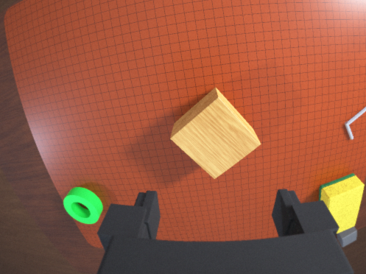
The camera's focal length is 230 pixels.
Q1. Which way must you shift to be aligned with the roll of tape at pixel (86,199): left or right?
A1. left

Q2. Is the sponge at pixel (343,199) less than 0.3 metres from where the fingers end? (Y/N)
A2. Y

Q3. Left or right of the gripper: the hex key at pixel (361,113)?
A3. right

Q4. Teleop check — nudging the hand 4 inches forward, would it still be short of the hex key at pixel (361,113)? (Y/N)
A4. Y

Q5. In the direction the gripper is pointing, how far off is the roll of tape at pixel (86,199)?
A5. 10.5 centimetres

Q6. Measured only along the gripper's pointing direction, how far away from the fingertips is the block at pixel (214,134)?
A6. 8.6 centimetres

